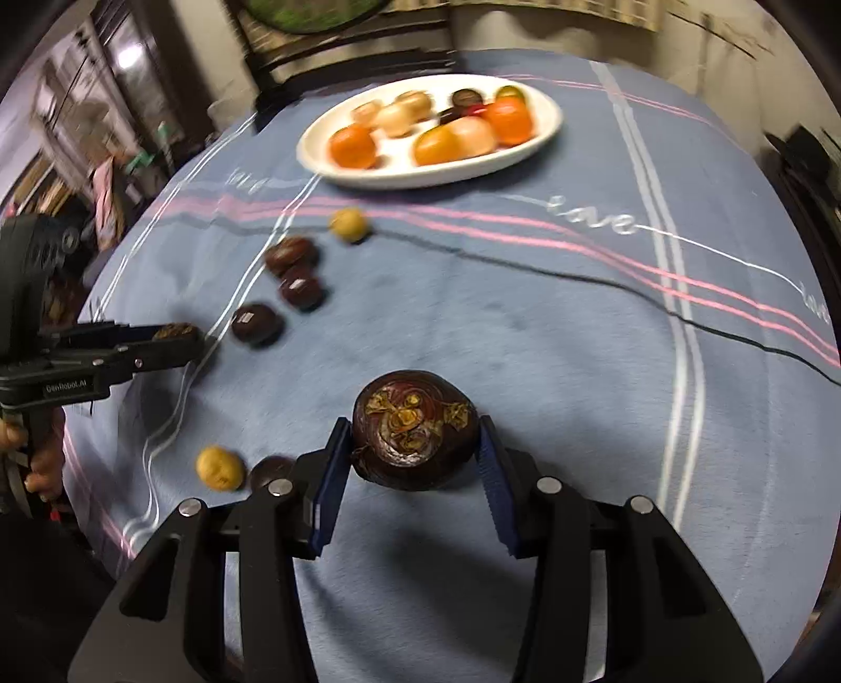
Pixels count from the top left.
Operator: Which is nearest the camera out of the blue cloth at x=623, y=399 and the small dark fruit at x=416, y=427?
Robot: small dark fruit
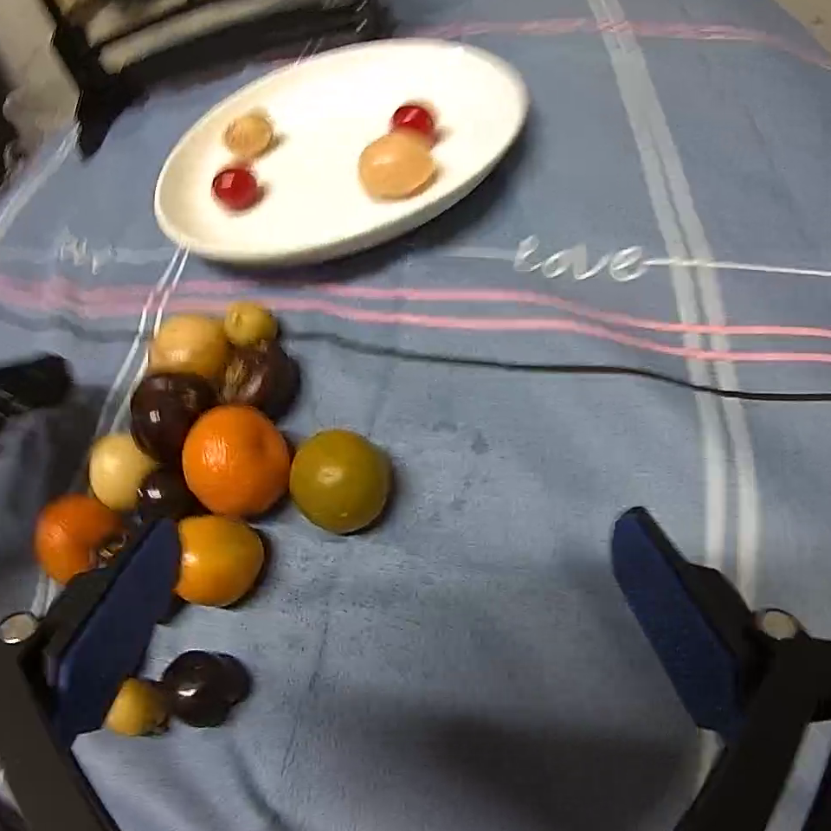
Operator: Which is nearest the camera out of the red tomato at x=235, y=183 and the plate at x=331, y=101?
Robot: red tomato
